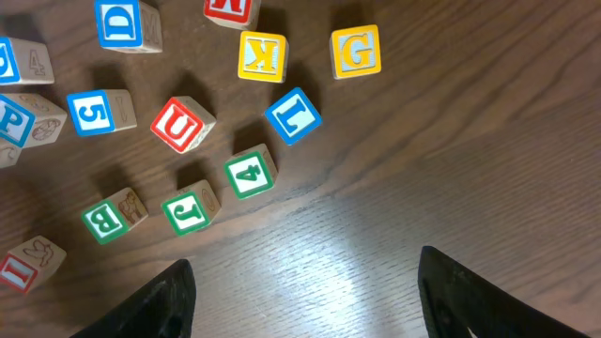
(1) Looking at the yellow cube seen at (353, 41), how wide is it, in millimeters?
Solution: 32 millimeters
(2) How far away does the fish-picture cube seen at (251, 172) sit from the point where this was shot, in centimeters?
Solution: 22.3 centimeters
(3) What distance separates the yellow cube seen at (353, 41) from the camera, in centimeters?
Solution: 19.8 centimeters
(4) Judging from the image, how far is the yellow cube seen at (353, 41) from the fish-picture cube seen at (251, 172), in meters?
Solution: 0.113 meters
